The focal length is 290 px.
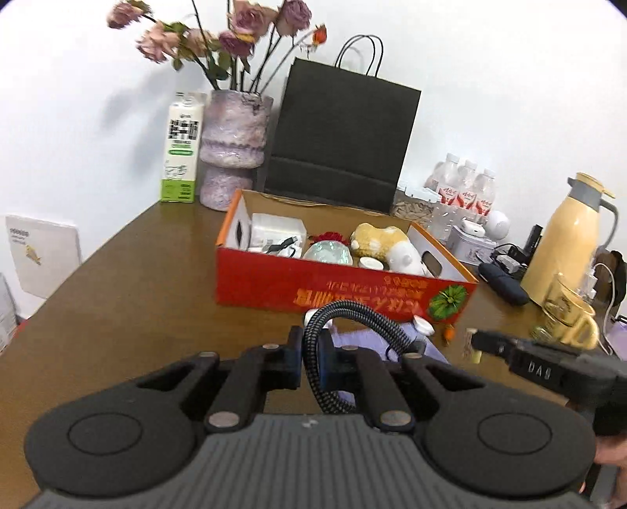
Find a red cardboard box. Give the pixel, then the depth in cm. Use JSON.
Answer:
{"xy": [274, 284], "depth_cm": 30.1}

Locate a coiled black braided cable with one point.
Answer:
(353, 317)

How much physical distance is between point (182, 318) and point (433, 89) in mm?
677

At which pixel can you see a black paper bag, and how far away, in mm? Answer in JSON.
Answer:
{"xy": [341, 137], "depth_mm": 507}

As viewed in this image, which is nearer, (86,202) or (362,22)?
(362,22)

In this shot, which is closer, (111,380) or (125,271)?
(111,380)

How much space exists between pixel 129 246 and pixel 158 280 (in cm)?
10.7

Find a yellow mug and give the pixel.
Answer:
(568, 317)

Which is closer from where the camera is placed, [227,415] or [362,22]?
[227,415]

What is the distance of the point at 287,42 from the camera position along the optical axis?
1.614 ft

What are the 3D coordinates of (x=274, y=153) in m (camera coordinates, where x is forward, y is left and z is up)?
(0.515, 0.069, 0.202)

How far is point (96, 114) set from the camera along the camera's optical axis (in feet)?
1.733

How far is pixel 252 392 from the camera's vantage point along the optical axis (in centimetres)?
7.0

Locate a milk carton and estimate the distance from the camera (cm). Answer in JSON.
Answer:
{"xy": [181, 149], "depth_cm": 51.0}

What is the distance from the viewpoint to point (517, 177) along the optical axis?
649 mm

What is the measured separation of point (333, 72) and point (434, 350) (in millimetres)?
484

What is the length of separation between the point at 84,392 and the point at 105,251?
24.2 cm

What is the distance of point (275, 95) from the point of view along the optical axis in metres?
0.547

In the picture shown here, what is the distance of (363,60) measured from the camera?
521 millimetres

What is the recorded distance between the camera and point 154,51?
0.314 m

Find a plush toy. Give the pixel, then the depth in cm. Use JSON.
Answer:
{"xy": [386, 243], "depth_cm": 47.4}

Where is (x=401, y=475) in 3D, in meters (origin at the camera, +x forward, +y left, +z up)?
(0.041, -0.016, -0.039)

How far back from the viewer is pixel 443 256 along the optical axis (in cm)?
42.9
